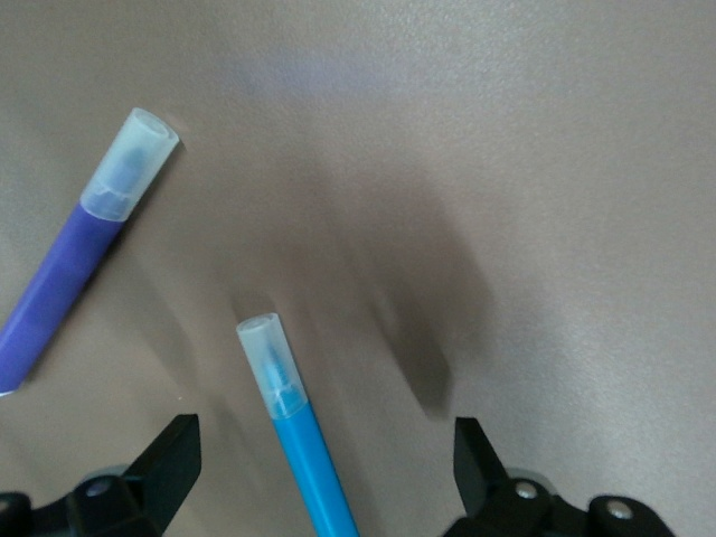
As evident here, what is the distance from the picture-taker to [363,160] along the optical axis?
0.138 m

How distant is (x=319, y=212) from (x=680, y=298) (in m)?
0.121

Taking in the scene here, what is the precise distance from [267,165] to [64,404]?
0.446ft

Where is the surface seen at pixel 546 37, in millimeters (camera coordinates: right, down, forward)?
(53, -67, 123)

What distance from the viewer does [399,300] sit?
0.150 metres

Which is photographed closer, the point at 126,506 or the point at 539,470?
the point at 126,506

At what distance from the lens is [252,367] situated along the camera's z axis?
0.507 feet

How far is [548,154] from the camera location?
0.131 metres

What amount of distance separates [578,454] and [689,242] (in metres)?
0.084

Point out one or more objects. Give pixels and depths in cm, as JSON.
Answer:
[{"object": "blue marker", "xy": [302, 449], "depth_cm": 16.1}]

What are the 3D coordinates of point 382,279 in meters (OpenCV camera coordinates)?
(0.007, 0.003, 0.149)

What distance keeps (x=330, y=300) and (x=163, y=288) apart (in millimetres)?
62

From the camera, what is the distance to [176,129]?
142 millimetres

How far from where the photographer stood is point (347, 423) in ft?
0.547

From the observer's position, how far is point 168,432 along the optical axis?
0.439 ft

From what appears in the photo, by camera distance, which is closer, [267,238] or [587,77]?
[587,77]

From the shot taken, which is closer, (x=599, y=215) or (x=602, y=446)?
(x=599, y=215)

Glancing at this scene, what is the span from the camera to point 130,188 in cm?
14.2
